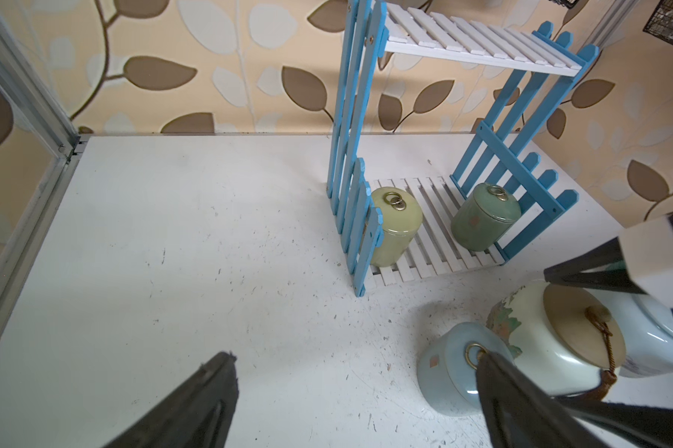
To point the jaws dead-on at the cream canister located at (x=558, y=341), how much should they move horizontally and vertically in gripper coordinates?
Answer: right: 22.5 cm, down: 15.4 cm
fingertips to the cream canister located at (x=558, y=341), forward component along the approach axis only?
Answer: 13.5 cm
